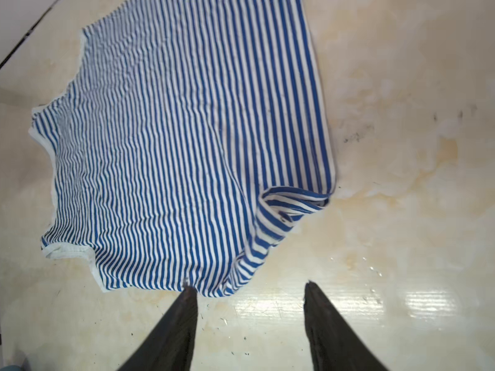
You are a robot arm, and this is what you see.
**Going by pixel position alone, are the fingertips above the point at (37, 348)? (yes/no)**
Yes.

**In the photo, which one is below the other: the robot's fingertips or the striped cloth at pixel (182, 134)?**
The robot's fingertips.

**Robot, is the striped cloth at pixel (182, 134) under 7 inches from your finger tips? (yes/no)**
No.

